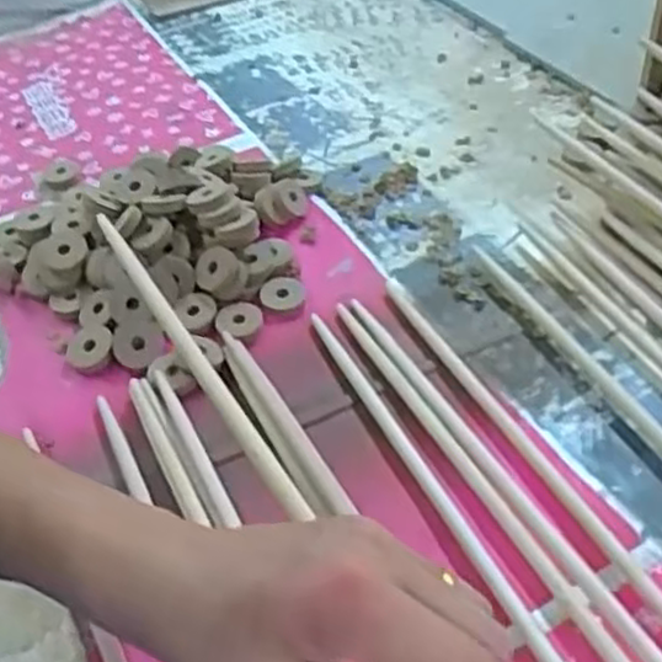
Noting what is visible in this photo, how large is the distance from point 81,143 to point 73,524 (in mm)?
604

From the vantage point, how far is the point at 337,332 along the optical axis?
633 mm

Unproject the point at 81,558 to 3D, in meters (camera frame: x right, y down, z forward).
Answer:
(-0.092, 0.084, 0.322)

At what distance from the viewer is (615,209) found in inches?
26.27

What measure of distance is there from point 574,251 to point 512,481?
23.6 centimetres

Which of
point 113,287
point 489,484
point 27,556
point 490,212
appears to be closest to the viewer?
point 27,556

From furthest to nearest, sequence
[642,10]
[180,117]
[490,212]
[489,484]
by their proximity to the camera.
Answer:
[642,10] → [180,117] → [490,212] → [489,484]

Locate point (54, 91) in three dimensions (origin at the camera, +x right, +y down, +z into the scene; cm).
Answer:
(-30.7, -26.6, 93.3)

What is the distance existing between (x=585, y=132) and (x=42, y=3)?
703mm

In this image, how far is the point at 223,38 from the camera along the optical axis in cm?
99.7

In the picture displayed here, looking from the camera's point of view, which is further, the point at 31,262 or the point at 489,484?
the point at 31,262

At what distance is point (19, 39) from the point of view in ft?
3.34

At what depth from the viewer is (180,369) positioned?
60.2 cm

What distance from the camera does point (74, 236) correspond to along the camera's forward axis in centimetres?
69.0

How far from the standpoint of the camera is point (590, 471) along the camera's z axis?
0.54 metres

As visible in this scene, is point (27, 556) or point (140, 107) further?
point (140, 107)

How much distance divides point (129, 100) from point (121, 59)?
0.331 ft

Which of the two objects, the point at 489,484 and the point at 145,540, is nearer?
the point at 145,540

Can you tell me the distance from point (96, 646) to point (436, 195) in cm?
45.5

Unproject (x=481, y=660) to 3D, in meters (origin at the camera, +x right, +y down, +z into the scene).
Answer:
(0.047, 0.102, 0.276)

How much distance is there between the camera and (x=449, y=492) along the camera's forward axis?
52.5cm

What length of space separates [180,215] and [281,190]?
9.1 centimetres

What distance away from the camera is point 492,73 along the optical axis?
88.6 cm
